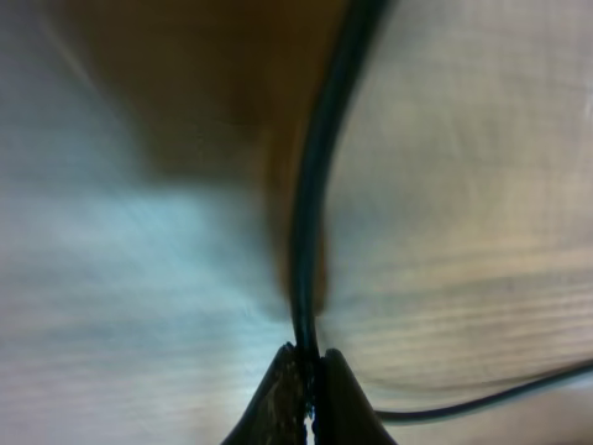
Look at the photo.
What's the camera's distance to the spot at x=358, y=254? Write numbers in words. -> Nine centimetres
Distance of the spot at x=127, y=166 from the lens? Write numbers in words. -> Seven centimetres
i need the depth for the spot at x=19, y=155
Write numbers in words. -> Six centimetres
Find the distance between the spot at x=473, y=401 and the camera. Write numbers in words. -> Seventeen centimetres
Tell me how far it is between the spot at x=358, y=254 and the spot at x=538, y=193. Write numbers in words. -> Four centimetres
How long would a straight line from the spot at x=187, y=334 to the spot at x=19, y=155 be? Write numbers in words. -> Six centimetres
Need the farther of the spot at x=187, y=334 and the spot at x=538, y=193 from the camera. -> The spot at x=187, y=334
